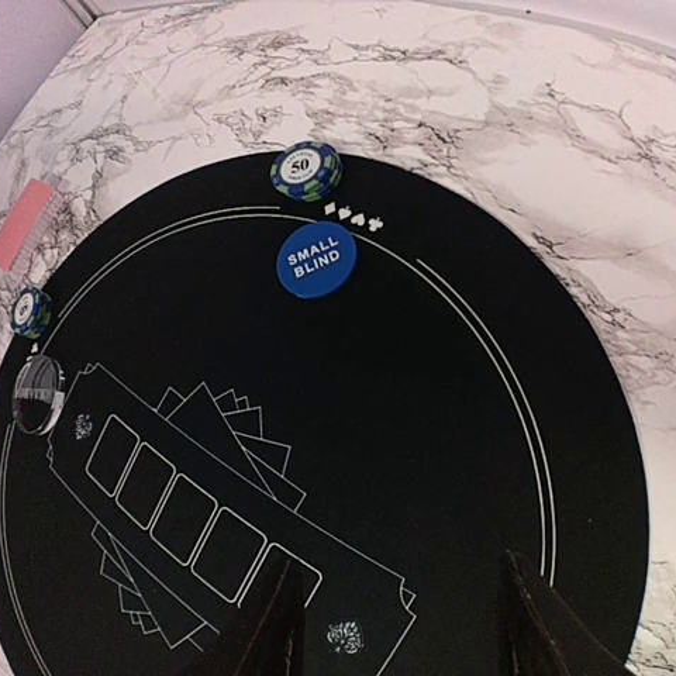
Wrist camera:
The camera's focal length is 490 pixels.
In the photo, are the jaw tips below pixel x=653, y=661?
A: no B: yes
A
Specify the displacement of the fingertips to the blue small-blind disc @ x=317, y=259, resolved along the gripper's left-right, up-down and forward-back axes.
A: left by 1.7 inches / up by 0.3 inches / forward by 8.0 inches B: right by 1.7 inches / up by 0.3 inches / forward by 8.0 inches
A
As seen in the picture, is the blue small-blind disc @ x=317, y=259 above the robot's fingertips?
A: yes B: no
A
